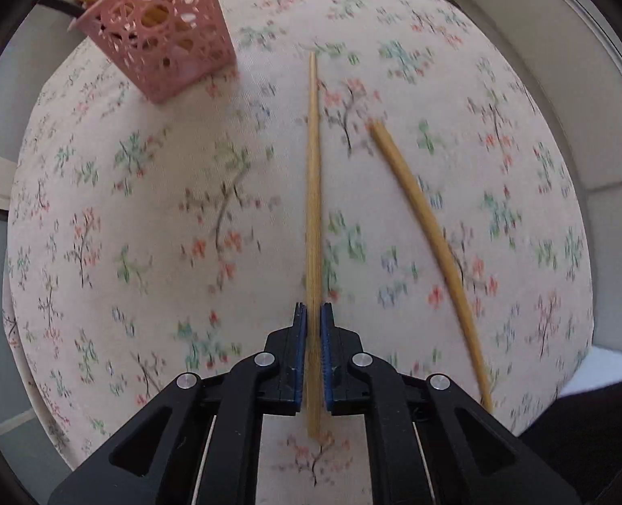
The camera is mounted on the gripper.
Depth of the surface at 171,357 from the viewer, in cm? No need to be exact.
12 cm
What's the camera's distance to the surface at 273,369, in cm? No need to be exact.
7 cm
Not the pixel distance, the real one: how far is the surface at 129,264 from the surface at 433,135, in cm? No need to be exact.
20 cm
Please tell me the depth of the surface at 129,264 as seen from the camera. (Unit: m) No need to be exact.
0.12 m
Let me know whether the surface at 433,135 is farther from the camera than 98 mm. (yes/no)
yes
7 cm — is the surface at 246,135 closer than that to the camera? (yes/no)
no
